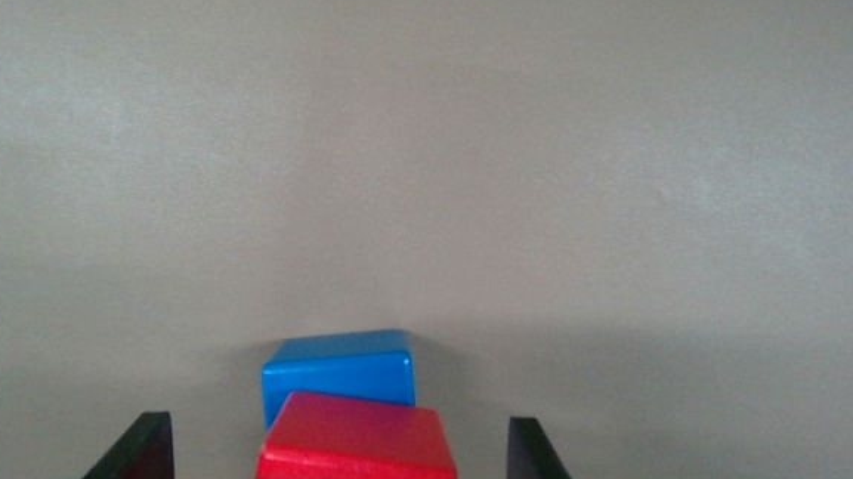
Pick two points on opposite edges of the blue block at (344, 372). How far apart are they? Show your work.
True size ≈ 5.1 cm
Endpoints: (260, 387), (413, 361)
Size in pixels = √((413 - 260)² + (387 - 361)²) = 155 px
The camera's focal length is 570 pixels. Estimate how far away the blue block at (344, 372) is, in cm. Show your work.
Depth = focal length · true size / size in pixels = 570 · 5.1 / 155 = 18.8 cm
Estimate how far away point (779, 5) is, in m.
0.237
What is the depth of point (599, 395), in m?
0.233
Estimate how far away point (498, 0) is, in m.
0.235
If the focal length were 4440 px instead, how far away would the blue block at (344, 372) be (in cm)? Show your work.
Depth = focal length · true size / size in pixels = 4440 · 5.1 / 155 = 146.1 cm
